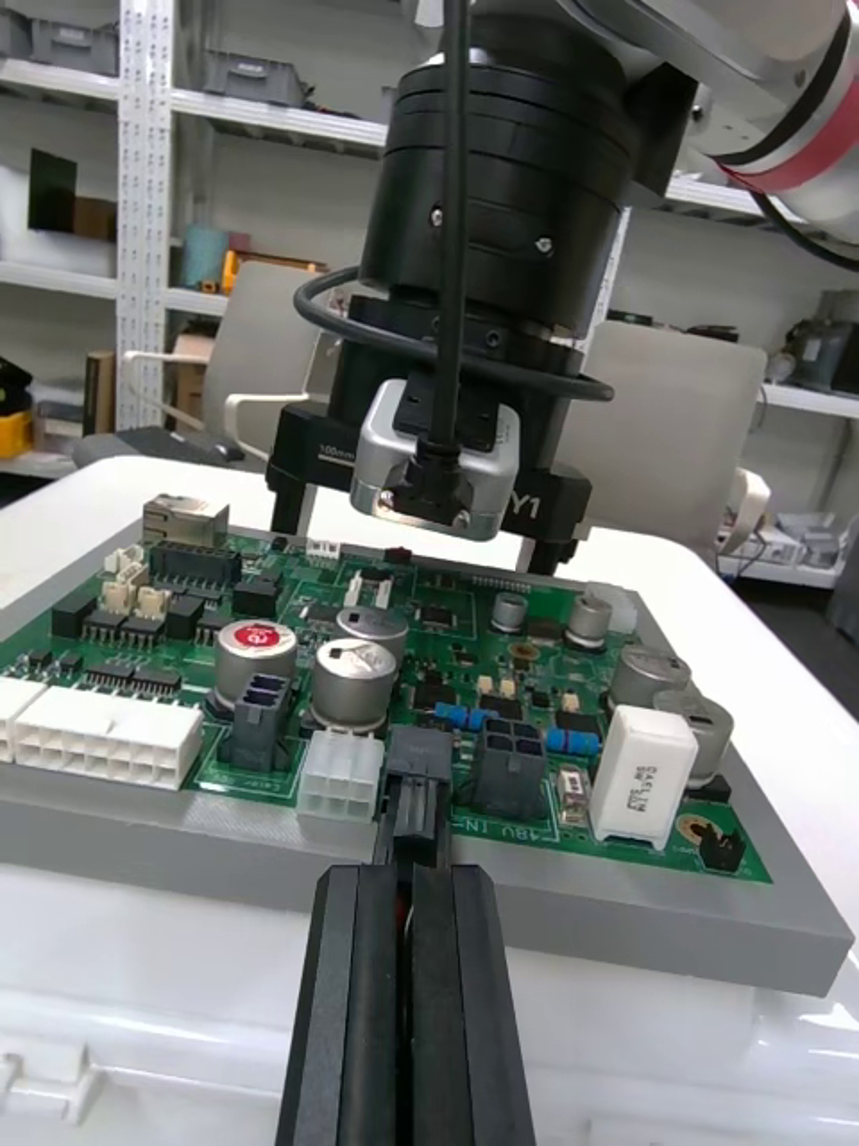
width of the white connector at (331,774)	1.4 centimetres
